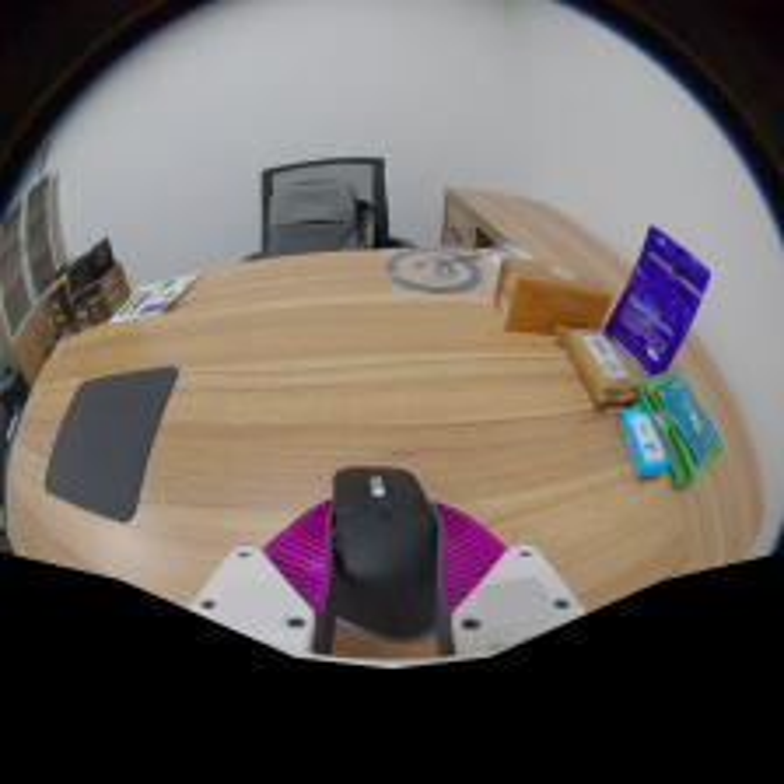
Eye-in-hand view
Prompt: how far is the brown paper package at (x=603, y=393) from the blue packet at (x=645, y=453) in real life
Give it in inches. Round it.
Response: Approximately 3 inches

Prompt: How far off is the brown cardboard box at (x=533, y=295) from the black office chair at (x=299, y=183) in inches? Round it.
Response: Approximately 33 inches

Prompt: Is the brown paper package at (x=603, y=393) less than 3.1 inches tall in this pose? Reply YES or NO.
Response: YES

